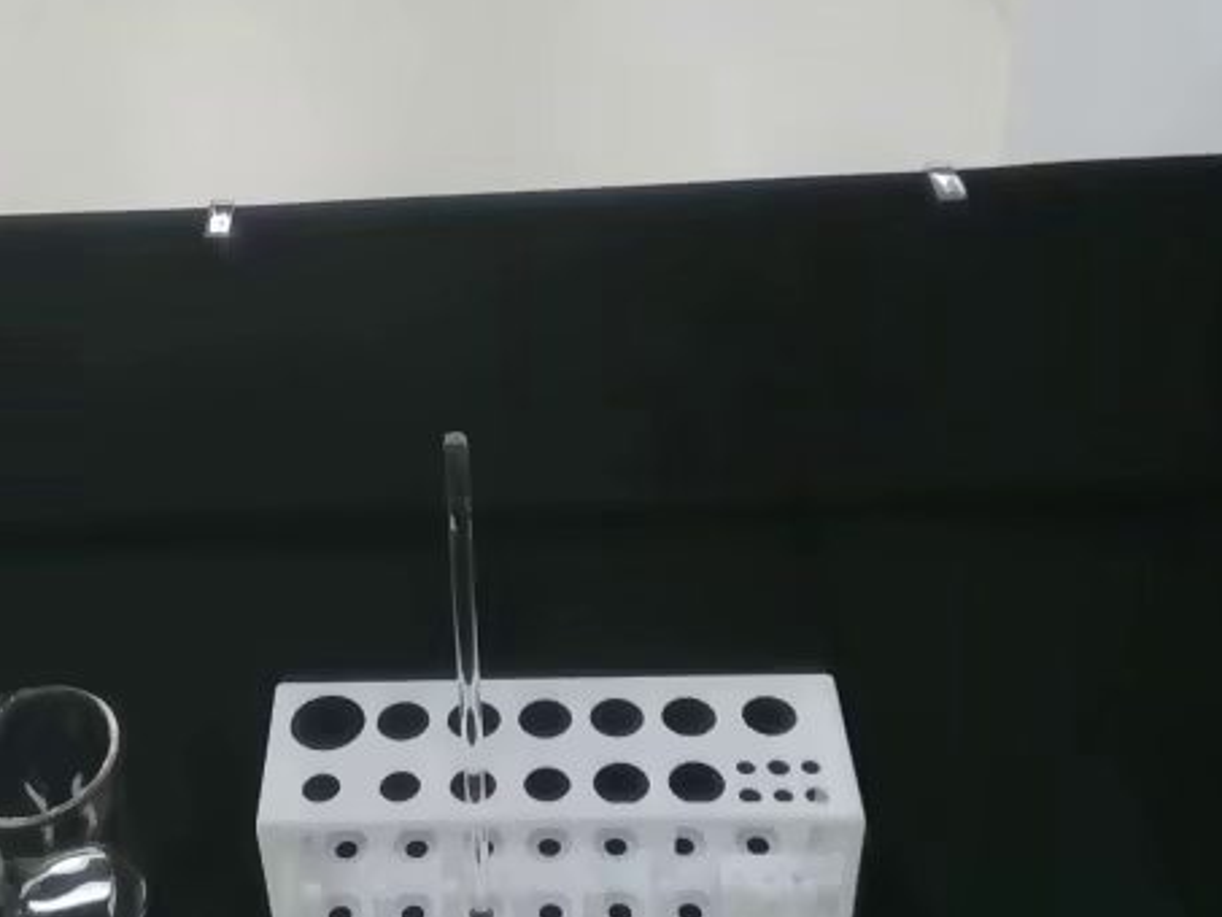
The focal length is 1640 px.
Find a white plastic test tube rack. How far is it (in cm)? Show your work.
Pixel: (673, 818)
Edge pixels: (260, 844), (861, 844)
Size in the image = 861 - 260 = 601 px
Real size ~ 22.7 cm
Distance = focal length * real size / size in the image = 1640 * 22.7 / 601 = 61.9 cm
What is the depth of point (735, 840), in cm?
62.3
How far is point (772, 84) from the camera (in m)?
2.764
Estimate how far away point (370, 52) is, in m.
2.943
